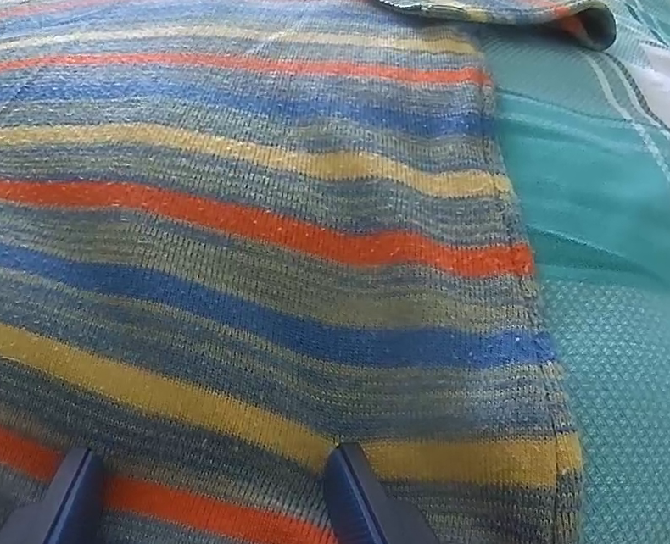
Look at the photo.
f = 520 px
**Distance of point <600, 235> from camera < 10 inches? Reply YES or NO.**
YES.

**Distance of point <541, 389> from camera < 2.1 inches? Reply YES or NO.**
NO.

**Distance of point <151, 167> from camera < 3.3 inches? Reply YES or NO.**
NO.

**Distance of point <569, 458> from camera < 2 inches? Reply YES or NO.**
NO.

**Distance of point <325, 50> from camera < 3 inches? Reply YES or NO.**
NO.

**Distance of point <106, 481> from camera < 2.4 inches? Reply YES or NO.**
NO.

